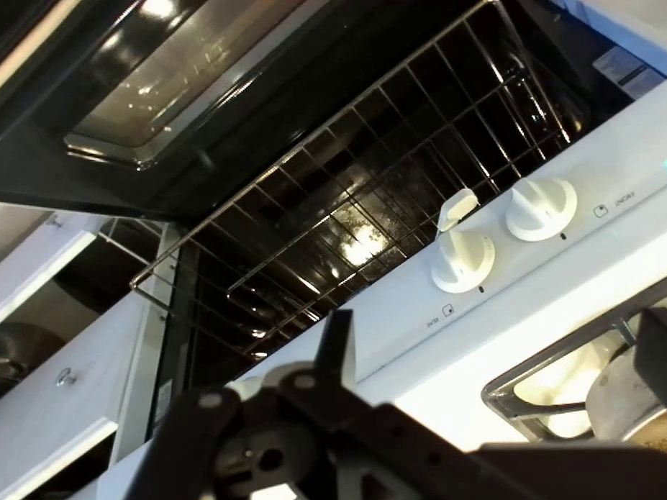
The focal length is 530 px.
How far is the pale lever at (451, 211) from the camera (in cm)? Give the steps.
Physical size ≈ 4.4 cm
Endpoints: (437, 225), (473, 192)
Apparent size = √((473 - 437)² + (225 - 192)²) = 49 px
Depth = focal length × physical size / apparent size = 530 × 4.4 / 49 = 47.6 cm
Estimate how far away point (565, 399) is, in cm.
48.2
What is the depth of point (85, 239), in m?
0.880
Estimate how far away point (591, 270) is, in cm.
39.2
